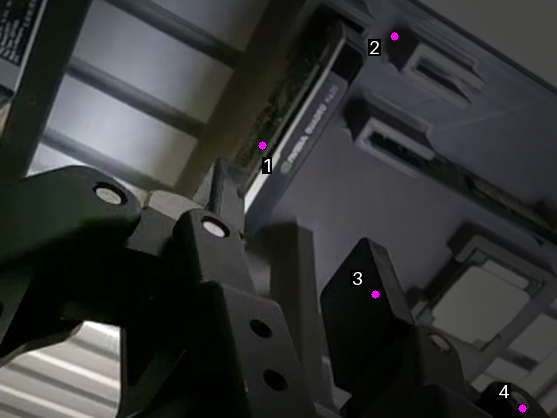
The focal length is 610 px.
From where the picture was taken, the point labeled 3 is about 138 mm away.
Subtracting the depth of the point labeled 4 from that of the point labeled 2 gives 164 mm.
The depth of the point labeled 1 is 230 mm.
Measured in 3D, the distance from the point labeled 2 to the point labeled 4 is 199 mm.
